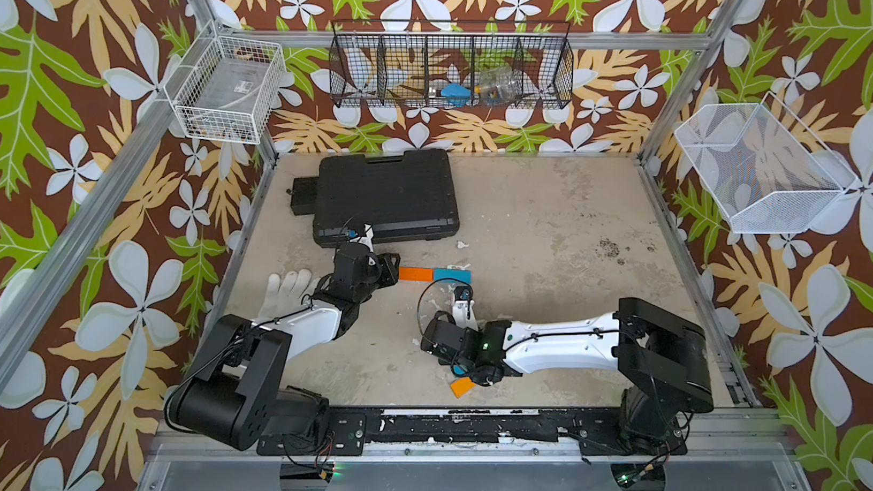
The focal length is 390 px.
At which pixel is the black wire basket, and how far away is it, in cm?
(389, 62), 98.5 cm
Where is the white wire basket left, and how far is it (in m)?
(226, 91), 0.864 m
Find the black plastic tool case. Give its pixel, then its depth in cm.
(412, 195), 103.2 cm
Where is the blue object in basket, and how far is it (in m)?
(457, 95), 0.961 m
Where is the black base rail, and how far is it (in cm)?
(341, 432), 75.2 cm
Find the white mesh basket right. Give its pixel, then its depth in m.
(765, 174), 0.812 m
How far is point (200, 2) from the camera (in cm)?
86.9
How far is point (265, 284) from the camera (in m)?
0.94
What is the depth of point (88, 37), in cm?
61.2
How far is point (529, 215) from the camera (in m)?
1.09
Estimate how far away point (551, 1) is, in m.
0.90
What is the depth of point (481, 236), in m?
1.05
